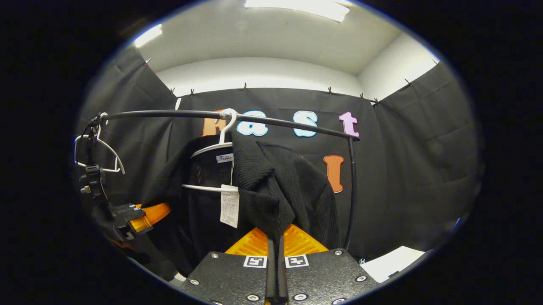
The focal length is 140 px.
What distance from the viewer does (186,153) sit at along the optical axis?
0.276 metres

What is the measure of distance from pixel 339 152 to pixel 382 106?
2.723 feet

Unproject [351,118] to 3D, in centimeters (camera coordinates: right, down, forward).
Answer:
(68.3, -36.5, 98.5)

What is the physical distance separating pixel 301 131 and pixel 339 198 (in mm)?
635

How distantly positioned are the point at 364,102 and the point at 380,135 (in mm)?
423

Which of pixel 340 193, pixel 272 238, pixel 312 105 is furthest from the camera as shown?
pixel 312 105

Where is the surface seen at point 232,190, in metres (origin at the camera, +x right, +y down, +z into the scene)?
(-0.073, 0.072, 0.232)

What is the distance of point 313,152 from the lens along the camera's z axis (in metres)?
0.956

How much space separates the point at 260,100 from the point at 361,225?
147.7cm

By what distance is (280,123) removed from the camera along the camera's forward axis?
1.085 ft

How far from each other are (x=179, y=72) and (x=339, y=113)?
210.9 centimetres

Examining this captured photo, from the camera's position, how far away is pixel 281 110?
105.6 centimetres

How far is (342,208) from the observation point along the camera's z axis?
2.707 feet

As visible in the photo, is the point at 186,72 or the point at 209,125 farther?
the point at 186,72

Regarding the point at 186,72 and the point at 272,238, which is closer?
the point at 272,238

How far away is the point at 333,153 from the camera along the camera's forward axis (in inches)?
37.09

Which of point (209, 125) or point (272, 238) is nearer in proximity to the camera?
point (272, 238)

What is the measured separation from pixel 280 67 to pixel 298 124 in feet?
6.279

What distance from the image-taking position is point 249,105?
3.553 feet

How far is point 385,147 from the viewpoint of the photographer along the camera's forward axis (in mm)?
915

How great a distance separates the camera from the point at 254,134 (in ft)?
3.417

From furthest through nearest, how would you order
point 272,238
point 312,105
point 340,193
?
point 312,105 → point 340,193 → point 272,238

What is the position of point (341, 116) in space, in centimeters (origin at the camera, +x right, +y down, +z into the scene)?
(58.7, -38.0, 100.0)
